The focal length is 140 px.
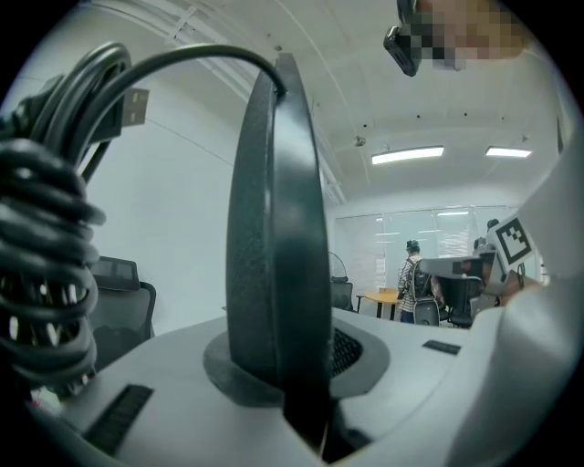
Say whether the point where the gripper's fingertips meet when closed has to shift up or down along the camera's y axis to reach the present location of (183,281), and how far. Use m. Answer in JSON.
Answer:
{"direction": "down", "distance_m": 0.147}

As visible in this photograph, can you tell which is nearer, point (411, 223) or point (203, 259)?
point (203, 259)

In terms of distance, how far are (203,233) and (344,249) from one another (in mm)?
2768

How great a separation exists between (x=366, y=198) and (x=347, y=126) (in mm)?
1547

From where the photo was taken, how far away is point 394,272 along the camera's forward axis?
90.83 inches

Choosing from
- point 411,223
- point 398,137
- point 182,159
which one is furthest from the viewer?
point 411,223

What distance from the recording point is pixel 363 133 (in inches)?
81.32

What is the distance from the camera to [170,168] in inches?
15.97

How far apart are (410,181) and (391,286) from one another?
2.296m

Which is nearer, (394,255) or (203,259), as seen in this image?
(203,259)

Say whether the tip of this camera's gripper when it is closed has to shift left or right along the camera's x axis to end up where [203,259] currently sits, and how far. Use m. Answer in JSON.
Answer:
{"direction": "left", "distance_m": 0.411}

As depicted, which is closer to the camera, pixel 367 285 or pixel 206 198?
pixel 206 198

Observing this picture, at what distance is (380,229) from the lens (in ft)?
8.470

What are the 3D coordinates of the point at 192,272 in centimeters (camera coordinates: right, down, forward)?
(-43.0, 16.8, 51.4)

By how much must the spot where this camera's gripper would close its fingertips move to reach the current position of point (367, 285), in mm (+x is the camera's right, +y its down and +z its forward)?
(1535, 997, 2405)

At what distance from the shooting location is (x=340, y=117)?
187.9cm

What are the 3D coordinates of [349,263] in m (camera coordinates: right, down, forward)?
(1.212, 0.623, 2.755)

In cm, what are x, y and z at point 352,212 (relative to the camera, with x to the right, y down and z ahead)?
(135.5, -48.5, 289.4)

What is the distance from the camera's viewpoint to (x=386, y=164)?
2606mm

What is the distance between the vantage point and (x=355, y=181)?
2964 mm

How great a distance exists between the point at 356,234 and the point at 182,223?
2959mm

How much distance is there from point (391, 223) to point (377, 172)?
4.043ft

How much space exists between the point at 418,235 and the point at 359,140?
2.149m

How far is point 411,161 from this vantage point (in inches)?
91.55

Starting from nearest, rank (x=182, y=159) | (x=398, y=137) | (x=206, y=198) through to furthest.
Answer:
(x=182, y=159) → (x=206, y=198) → (x=398, y=137)

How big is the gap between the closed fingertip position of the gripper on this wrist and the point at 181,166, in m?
0.664

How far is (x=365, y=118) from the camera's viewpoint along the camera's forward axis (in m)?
1.791
